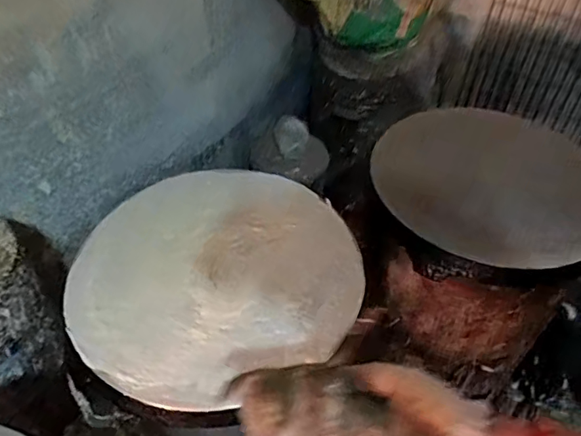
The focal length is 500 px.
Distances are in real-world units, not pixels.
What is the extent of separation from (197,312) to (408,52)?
177.8cm

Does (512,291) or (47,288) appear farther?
(47,288)

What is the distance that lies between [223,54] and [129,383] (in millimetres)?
1303

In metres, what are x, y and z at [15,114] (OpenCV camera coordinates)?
(-0.580, -0.218, 1.054)

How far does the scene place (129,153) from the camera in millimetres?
1395

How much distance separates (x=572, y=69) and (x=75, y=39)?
2.384 metres

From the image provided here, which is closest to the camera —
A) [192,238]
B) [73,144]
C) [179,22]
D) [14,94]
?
[192,238]

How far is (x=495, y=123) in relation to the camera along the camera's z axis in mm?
1002

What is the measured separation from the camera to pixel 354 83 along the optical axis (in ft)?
6.144

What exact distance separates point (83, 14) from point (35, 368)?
75.6 centimetres

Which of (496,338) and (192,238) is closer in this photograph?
(192,238)

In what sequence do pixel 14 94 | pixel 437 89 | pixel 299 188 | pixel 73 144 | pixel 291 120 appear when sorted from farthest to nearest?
pixel 437 89 > pixel 291 120 > pixel 73 144 > pixel 14 94 > pixel 299 188

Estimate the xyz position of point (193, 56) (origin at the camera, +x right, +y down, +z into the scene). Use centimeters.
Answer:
(-30.1, -50.3, 156.1)

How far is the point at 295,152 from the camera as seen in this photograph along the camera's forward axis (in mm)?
1745

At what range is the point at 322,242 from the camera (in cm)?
70.1

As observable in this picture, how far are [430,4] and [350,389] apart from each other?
76.04 inches

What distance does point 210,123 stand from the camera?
1.683 metres

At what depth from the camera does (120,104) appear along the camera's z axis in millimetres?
1333

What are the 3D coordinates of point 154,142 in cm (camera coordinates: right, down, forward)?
(-40.8, -22.6, 150.2)

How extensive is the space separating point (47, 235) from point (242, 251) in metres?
0.774

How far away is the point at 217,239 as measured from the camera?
0.699 meters

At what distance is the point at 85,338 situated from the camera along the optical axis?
0.602 meters

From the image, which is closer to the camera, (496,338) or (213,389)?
(213,389)
